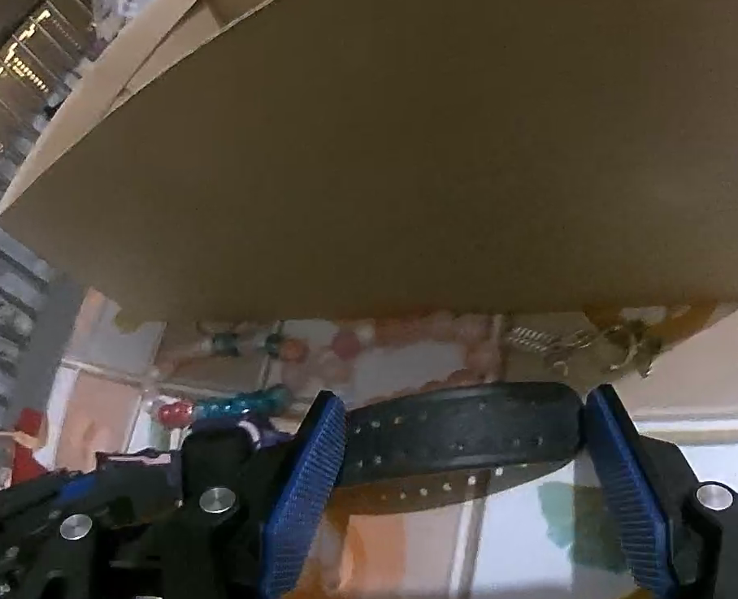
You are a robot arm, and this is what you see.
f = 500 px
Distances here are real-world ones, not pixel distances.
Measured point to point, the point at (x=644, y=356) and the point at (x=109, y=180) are 152 mm apart.
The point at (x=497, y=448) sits 111 mm from the camera.
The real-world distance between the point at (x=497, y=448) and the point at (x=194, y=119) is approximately 98 mm.
